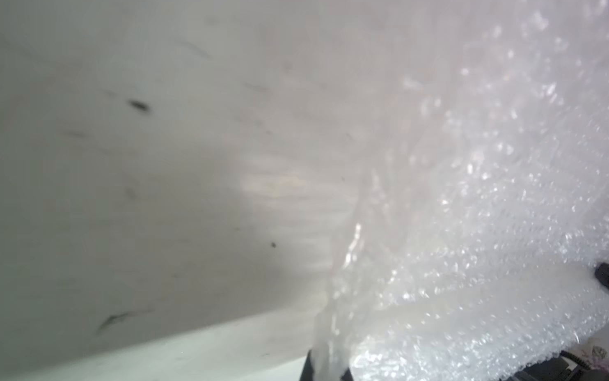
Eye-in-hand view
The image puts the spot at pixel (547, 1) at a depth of 7 cm.
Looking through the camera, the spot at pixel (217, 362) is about 10 cm away.
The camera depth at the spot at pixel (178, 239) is 7 cm.
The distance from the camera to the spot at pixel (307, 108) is 6 cm.
